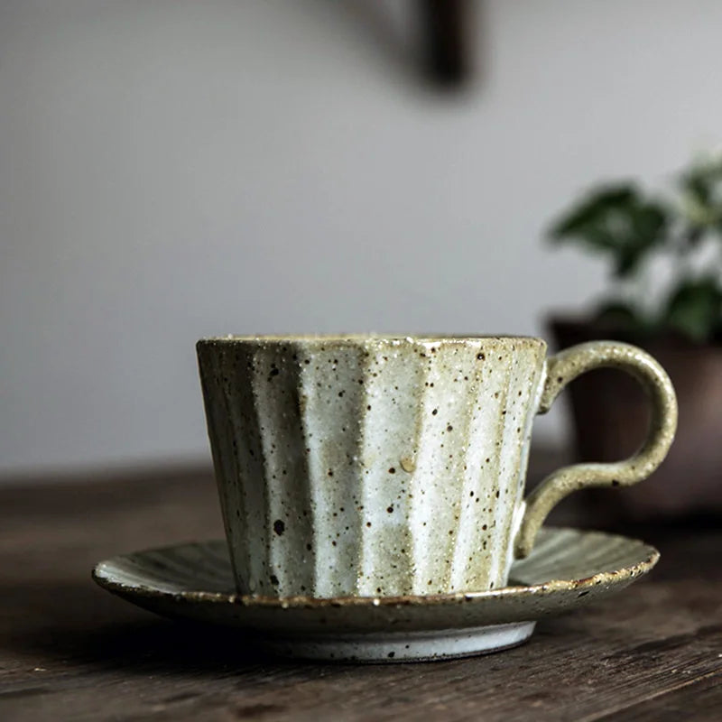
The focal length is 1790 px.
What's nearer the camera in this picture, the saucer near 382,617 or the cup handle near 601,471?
saucer
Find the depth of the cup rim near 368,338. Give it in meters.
0.448
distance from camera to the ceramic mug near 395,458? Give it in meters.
0.452
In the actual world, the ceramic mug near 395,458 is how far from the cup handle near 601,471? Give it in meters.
0.076
